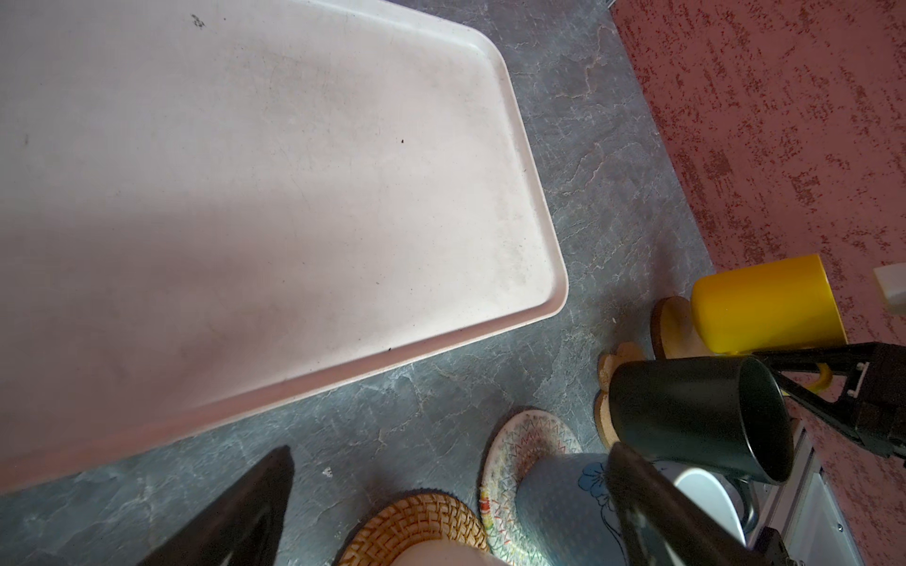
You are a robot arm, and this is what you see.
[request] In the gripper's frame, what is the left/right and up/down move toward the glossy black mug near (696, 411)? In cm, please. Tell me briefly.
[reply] Move the gripper 18.4 centimetres right and 9.8 centimetres down.
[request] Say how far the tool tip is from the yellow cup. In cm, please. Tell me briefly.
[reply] 33.9 centimetres from the fingertips.
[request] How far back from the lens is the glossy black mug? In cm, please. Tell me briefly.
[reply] Estimated at 23.4 centimetres.
